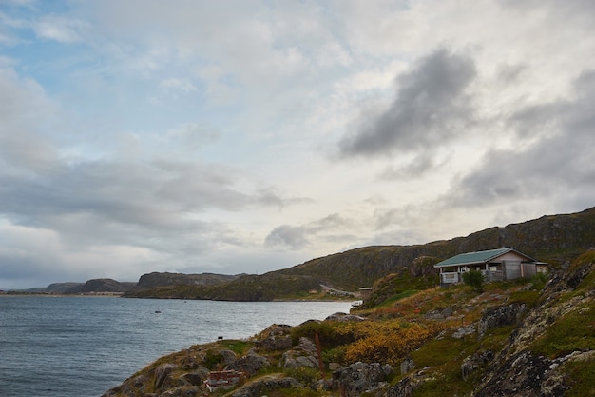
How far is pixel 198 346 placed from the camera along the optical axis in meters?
43.9

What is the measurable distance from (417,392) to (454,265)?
66036 mm

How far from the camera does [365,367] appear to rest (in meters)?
20.8

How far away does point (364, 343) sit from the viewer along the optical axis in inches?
1167

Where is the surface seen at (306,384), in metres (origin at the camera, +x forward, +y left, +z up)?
(25.69, -0.54, -11.07)

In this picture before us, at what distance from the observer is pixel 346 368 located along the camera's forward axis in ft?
73.7

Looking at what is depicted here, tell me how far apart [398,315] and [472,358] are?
37.7m

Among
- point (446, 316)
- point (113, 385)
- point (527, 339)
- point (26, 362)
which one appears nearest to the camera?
point (527, 339)

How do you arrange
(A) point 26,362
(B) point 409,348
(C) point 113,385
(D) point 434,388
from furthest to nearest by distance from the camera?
1. (A) point 26,362
2. (C) point 113,385
3. (B) point 409,348
4. (D) point 434,388

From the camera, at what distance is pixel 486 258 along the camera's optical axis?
220 ft

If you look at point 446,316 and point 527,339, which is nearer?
point 527,339

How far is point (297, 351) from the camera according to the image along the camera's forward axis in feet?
110

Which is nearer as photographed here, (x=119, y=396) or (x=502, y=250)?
(x=119, y=396)

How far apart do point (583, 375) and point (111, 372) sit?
203 ft

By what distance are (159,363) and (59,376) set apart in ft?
72.4

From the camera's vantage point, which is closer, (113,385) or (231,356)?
(231,356)

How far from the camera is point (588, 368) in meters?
8.02

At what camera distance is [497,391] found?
31.2ft

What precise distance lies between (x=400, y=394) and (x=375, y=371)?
671 cm

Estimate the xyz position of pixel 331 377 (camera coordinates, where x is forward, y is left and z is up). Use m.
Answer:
(25.56, -2.01, -10.62)

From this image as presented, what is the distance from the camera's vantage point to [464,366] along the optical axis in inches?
502

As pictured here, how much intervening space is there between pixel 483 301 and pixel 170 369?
1272 inches

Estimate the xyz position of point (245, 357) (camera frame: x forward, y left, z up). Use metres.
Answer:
(32.91, 3.96, -12.15)
